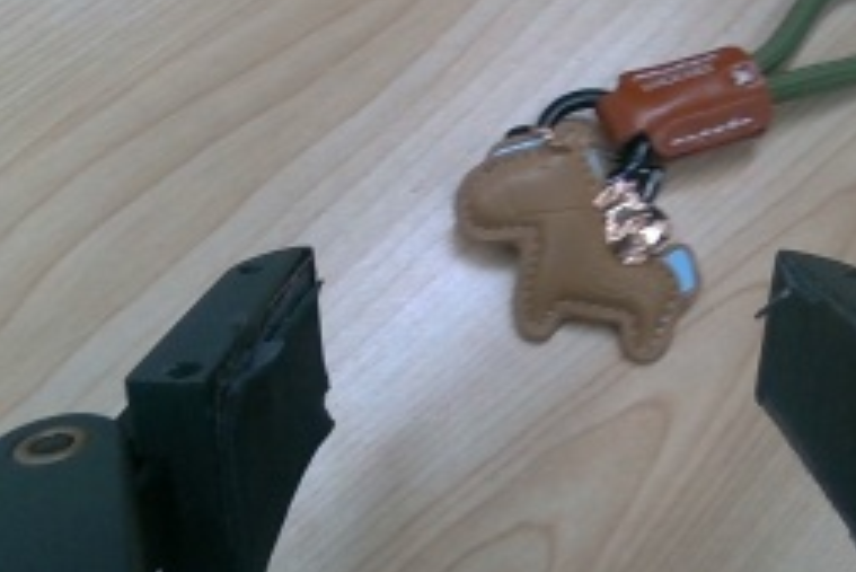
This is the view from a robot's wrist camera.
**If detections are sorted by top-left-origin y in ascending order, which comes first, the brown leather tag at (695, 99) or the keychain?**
The brown leather tag

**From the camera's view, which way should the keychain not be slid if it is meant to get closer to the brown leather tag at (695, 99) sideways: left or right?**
Left

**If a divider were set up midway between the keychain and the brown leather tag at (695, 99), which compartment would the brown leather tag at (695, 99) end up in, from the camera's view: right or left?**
Right

